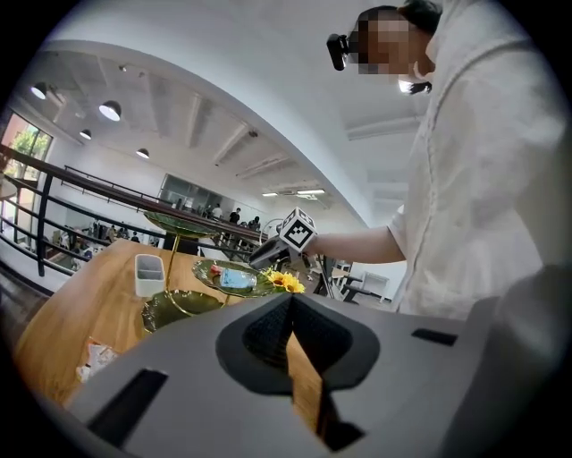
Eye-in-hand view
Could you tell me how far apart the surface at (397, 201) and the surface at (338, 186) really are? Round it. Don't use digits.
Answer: Two hundred eighty-nine centimetres.
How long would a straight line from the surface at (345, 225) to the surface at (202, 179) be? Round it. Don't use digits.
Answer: Five hundred eighty-nine centimetres.
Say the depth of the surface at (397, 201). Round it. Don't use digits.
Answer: Three hundred sixty-three centimetres.
